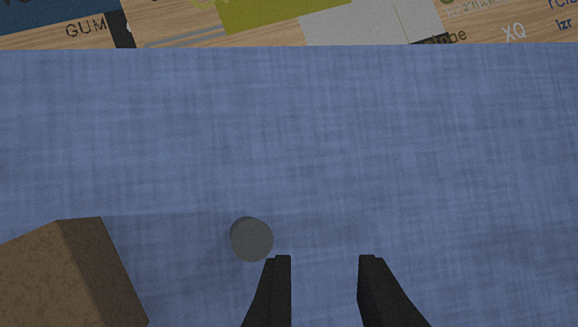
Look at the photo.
- Do I correct left or right to get aligned with the cylinder?
= left
- The gripper must shift which way to line up with the box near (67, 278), left or right?
= left
- Measure how far pixel (346, 112) is from the gripper's fingertips. Answer in centimetres. Digits only.
= 13.1
- Moving forward 2 centimeters along where it's aimed, does the hand stay short of the cylinder?
= Yes
- How far would my fingertips travel in a straight line to get to pixel (72, 295) (centimetres)? Digits only.
= 10.1
